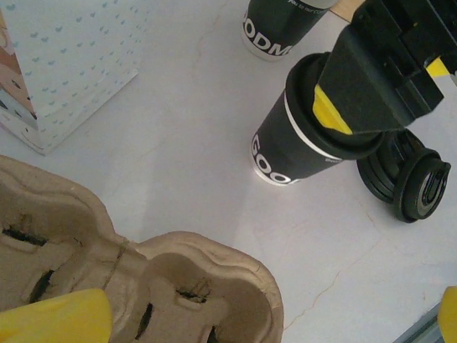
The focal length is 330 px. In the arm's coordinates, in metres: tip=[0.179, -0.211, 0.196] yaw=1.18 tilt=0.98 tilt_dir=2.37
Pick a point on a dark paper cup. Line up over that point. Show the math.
Dark paper cup: at (290, 144)
Going straight down, the gripper lands at: (166, 321)
Offset right in the picture ~ 0.068 m
Offset up in the picture ~ 0.123 m
Picture right, in the arm's axes = (cos(yaw), sin(yaw)) = (cos(1.18), sin(1.18)) = (0.381, 0.925)
Picture up, in the arm's axes = (-sin(yaw), cos(yaw)) = (-0.925, 0.381)
Move = offset right * picture right + offset up * picture up = 0.068 * (0.381, 0.925) + 0.123 * (-0.925, 0.381) = (-0.088, 0.110) m
Goal = tip + move = (0.179, -0.211) + (-0.088, 0.110) = (0.091, -0.101) m
Distance to move = sqrt((-0.088)**2 + 0.110**2) = 0.141 m
Lined up before moving (within 0.02 m)? 0.141 >= 0.02, so no
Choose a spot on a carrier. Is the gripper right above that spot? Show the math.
Carrier: at (168, 299)
Going straight down, the gripper lands at: (166, 321)
Offset right in the picture ~ 0.000 m
Offset up in the picture ~ 0.013 m
Picture right, in the arm's axes = (cos(yaw), sin(yaw)) = (cos(1.18), sin(1.18)) = (0.381, 0.925)
Picture up, in the arm's axes = (-sin(yaw), cos(yaw)) = (-0.925, 0.381)
Move = offset right * picture right + offset up * picture up = 0.000 * (0.381, 0.925) + 0.013 * (-0.925, 0.381) = (-0.012, 0.005) m
Goal = tip + move = (0.179, -0.211) + (-0.012, 0.005) = (0.167, -0.206) m
Distance to move = sqrt((-0.012)**2 + 0.005**2) = 0.013 m
Lined up (within 0.02 m)? 0.013 < 0.02, so yes
